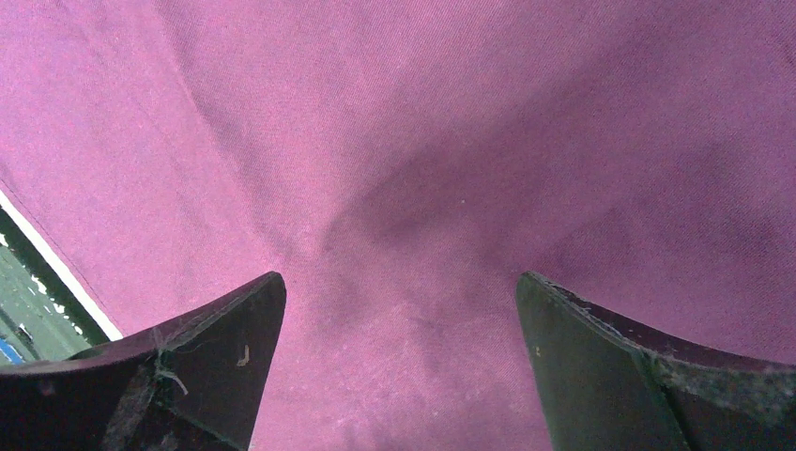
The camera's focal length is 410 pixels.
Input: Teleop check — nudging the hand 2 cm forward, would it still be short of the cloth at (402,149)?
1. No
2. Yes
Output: 2
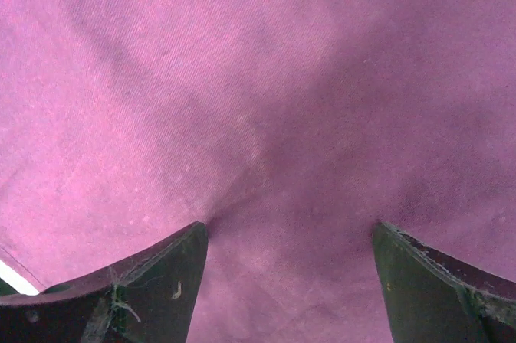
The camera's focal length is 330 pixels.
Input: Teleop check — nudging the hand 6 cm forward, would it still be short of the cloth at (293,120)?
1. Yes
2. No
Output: 2
